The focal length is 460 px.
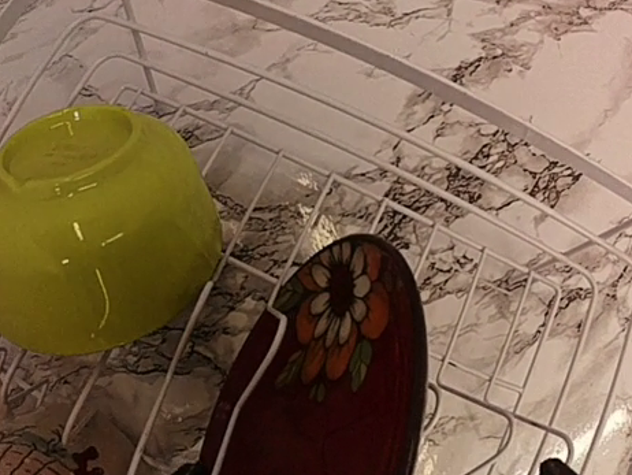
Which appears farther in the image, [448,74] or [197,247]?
[448,74]

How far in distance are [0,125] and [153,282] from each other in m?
0.21

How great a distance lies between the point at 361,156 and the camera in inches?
10.30

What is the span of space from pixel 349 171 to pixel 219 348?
0.12 metres

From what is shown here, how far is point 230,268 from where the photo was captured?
0.811 feet

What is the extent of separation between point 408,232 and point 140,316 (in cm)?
15.7

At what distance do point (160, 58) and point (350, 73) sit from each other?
0.12m

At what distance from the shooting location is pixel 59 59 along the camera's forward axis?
0.27 m

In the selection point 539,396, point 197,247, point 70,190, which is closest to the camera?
point 70,190

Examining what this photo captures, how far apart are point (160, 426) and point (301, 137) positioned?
180mm

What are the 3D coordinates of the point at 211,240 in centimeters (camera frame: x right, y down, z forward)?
(-4.1, 0.1, 18.0)

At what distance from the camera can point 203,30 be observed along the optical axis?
10.88 inches

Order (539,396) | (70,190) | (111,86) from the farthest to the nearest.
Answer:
(111,86)
(539,396)
(70,190)

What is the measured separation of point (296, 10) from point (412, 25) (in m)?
0.08

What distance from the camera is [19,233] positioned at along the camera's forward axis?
132 millimetres

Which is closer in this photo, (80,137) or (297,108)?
(80,137)

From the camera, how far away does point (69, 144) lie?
152mm

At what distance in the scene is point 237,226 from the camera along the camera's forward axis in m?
0.25

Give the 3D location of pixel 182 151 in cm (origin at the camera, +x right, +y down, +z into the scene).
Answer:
(-5.2, -3.3, 17.3)

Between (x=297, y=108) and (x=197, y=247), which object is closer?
(x=197, y=247)

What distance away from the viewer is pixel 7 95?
263mm

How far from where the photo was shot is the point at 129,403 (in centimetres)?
23.0

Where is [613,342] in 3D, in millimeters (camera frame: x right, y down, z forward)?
(189, 67, 247)
